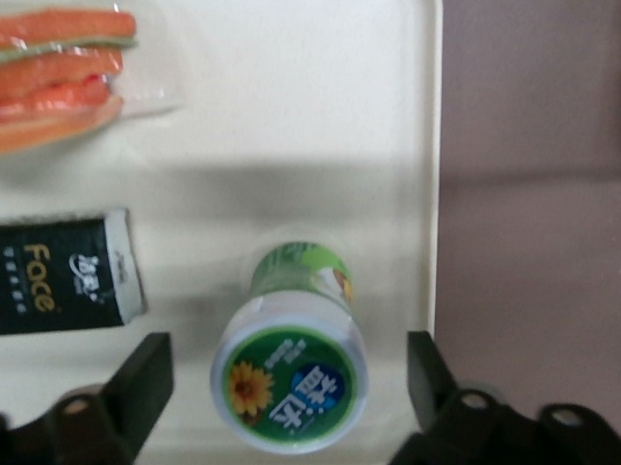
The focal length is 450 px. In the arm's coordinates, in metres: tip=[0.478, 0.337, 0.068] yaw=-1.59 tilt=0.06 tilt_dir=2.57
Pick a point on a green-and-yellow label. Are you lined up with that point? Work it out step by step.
Green-and-yellow label: at (288, 378)
Where the gripper would land: (293, 340)
Gap right in the picture ≈ -0.001 m
Gap up in the picture ≈ -0.010 m
Picture right, in the arm's axes = (cos(yaw), sin(yaw)) = (cos(-1.59), sin(-1.59)) = (-0.019, -1.000)
Picture up, in the arm's axes = (-sin(yaw), cos(yaw)) = (1.000, -0.019)
Move = gap right * picture right + gap up * picture up = -0.001 * (-0.019, -1.000) + (-0.010) * (1.000, -0.019) = (-0.010, 0.001) m
New position = tip + move = (0.478, 0.337) + (-0.010, 0.001) = (0.468, 0.338) m
Length of the move = sqrt((-0.010)^2 + 0.001^2) = 0.010 m
Lined up (within 0.02 m)? 0.010 < 0.02, so yes
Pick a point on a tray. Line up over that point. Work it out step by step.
Tray: at (305, 133)
Where the gripper would land: (293, 340)
Gap right in the picture ≈ 0.001 m
Gap up in the picture ≈ 0.067 m
Picture right, in the arm's axes = (cos(yaw), sin(yaw)) = (cos(-1.59), sin(-1.59)) = (-0.019, -1.000)
Picture up, in the arm's axes = (-sin(yaw), cos(yaw)) = (1.000, -0.019)
Move = gap right * picture right + gap up * picture up = 0.001 * (-0.019, -1.000) + 0.067 * (1.000, -0.019) = (0.067, -0.002) m
New position = tip + move = (0.478, 0.337) + (0.067, -0.002) = (0.545, 0.335) m
Length of the move = sqrt(0.067^2 + (-0.002)^2) = 0.067 m
Lined up already (within 0.02 m)? 0.067 >= 0.02, so no
